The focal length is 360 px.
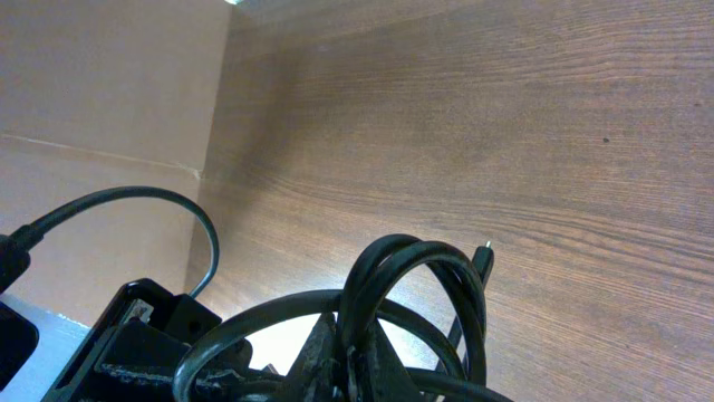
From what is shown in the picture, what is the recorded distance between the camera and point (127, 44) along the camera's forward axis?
740 mm

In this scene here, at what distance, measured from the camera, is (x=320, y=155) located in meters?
0.598

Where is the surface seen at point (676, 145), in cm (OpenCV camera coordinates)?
(26.9, -4.5, 29.8)

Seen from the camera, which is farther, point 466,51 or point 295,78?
point 295,78

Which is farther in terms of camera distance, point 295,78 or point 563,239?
point 295,78

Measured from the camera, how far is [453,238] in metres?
0.424

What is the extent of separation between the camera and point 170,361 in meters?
0.133

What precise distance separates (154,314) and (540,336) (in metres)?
0.339

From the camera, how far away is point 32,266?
687 mm

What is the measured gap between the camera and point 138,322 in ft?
0.460

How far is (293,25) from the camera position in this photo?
697 millimetres

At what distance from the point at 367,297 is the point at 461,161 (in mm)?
370

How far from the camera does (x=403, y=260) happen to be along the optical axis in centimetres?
9.4

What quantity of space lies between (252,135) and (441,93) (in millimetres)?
434

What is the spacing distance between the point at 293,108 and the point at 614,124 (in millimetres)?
494

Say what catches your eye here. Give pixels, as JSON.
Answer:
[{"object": "small plug", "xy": [482, 256]}]

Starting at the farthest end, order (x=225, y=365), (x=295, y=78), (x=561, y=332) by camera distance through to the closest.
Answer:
(x=295, y=78)
(x=561, y=332)
(x=225, y=365)

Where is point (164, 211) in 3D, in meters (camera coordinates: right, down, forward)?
(-0.443, 0.026, 0.843)
